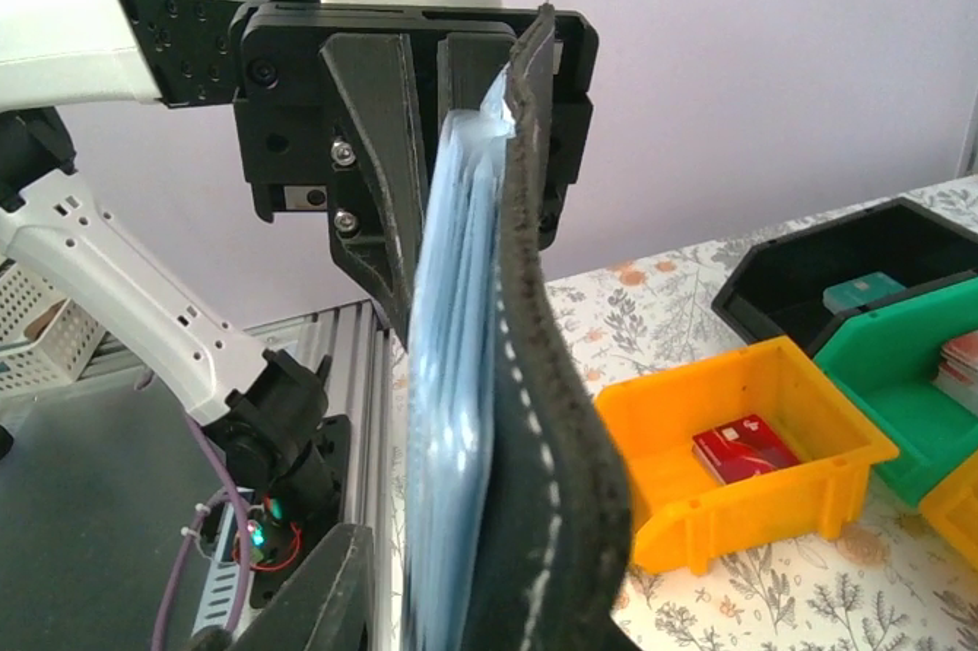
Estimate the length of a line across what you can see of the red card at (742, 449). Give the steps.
Real size: about 5.8 cm
Edge pixels: (704, 462), (779, 438)
Apparent size = sqrt((779 - 704)^2 + (462 - 438)^2) = 79 px
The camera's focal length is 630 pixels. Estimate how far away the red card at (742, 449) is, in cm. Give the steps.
Depth = focal length * real size / apparent size = 630 * 5.8 / 79 = 46.3 cm
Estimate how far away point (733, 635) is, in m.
0.385
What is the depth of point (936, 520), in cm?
37.7
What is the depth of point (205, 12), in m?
0.244
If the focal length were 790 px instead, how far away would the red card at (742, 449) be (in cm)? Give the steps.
Depth = focal length * real size / apparent size = 790 * 5.8 / 79 = 58.0 cm
